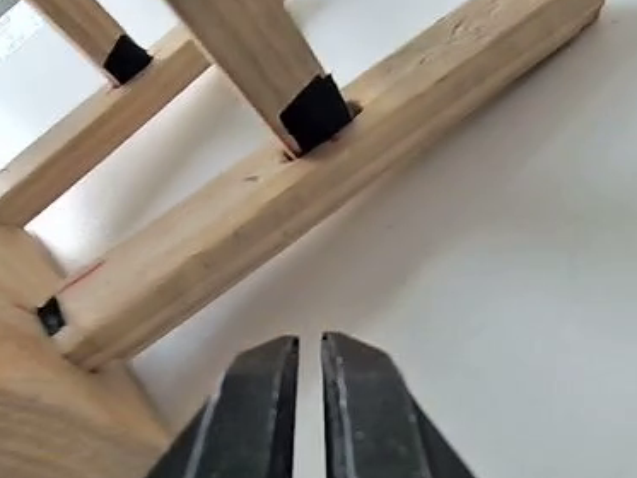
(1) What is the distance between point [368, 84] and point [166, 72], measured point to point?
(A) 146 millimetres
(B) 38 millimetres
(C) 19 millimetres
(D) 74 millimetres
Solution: (A) 146 millimetres
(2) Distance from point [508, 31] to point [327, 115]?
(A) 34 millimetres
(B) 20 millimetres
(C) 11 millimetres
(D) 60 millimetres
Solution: (D) 60 millimetres
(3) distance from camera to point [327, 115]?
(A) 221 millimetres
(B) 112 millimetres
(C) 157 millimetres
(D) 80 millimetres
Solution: (C) 157 millimetres
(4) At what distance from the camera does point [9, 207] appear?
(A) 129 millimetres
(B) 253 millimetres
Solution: (B) 253 millimetres
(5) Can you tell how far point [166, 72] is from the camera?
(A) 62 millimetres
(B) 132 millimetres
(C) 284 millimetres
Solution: (C) 284 millimetres
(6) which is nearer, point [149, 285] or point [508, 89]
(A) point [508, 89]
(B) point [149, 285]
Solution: (B) point [149, 285]
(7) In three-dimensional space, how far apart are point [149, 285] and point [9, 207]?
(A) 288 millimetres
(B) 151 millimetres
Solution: (B) 151 millimetres
